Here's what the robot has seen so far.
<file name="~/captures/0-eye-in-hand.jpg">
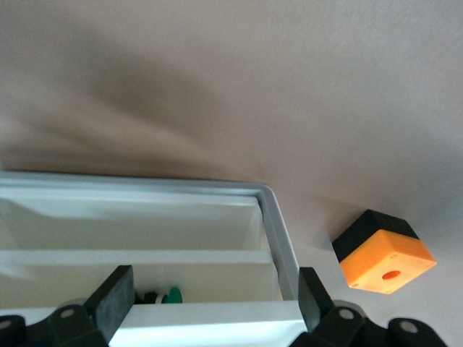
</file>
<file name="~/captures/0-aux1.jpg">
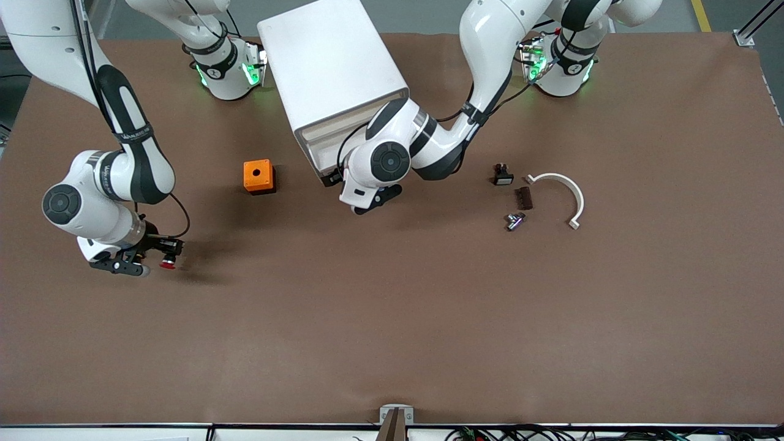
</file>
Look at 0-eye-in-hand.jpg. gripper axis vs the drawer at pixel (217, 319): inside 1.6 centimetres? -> No.
